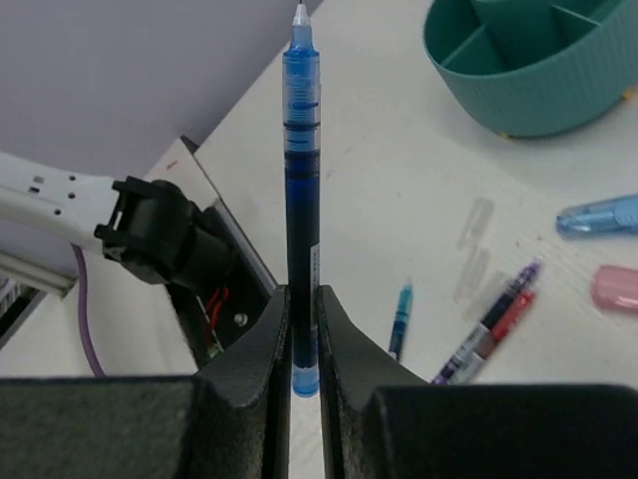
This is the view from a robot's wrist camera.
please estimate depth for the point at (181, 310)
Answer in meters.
0.549 m
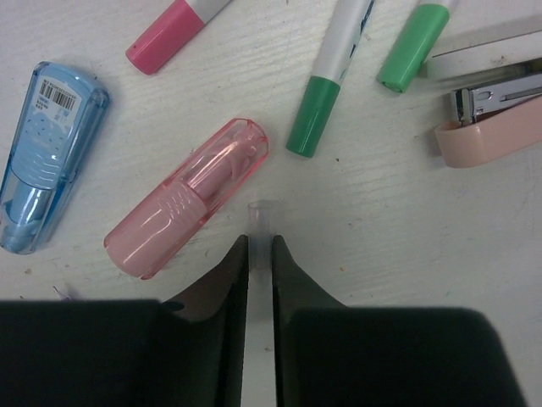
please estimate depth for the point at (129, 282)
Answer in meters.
0.158 m
